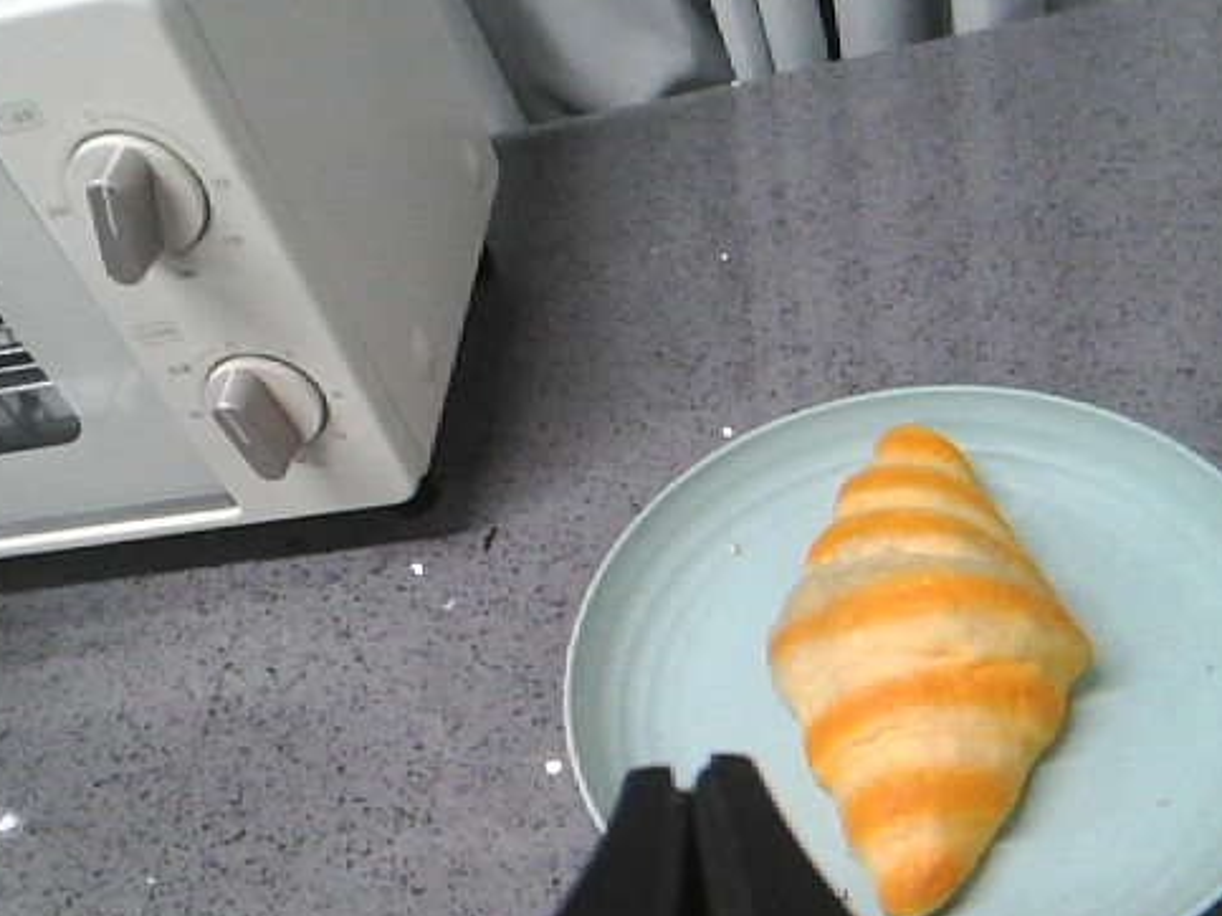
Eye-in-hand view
> Does the width of the bread exceed 6 inches?
A: No B: Yes
A
> What distance separates the pale green plate at column 1177, row 770 from the bread at column 929, row 656?
A: 2.8 inches B: 1.9 inches
A
